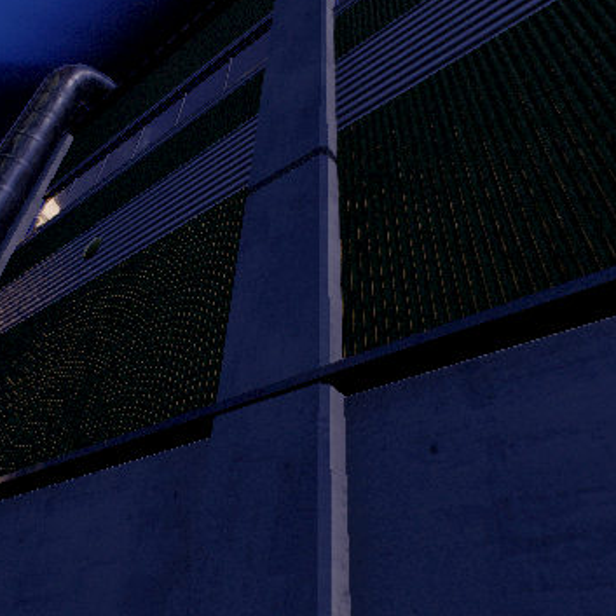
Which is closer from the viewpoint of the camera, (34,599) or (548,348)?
(548,348)

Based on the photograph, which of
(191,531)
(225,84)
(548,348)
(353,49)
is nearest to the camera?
(548,348)

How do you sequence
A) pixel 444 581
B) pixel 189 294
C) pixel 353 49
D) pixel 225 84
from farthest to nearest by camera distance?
pixel 225 84 > pixel 353 49 > pixel 189 294 > pixel 444 581

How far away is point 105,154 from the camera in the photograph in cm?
1106

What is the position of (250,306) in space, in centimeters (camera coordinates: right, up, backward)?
(-49, 4, -451)

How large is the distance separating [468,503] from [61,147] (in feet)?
43.8

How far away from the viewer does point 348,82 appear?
604cm

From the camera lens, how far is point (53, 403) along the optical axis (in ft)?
20.1

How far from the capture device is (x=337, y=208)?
4869 millimetres

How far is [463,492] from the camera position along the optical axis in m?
2.99

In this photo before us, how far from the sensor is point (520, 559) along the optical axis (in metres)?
2.71

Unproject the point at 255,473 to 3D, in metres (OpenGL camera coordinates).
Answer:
(-0.35, -0.99, -3.54)

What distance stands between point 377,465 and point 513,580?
87 cm

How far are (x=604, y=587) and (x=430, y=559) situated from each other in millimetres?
720

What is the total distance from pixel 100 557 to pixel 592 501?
134 inches

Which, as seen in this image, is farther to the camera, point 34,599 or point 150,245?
point 150,245

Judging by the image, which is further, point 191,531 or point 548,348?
point 191,531

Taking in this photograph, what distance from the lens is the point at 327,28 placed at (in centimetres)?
686

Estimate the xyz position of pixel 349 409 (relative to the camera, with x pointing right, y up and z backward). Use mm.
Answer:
(228, -609, -3666)

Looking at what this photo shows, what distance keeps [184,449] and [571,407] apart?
8.93ft

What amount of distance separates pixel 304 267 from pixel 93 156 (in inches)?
347

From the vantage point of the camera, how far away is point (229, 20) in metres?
10.5

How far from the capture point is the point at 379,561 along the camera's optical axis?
3.05m
